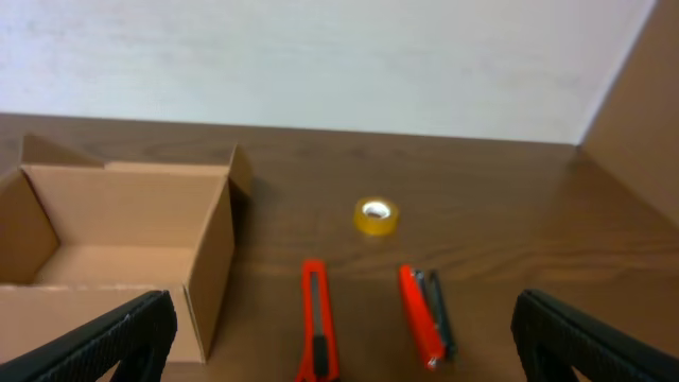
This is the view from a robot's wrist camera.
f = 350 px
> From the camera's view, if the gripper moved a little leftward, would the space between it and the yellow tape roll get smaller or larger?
Larger
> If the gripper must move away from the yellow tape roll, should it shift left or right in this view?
Left
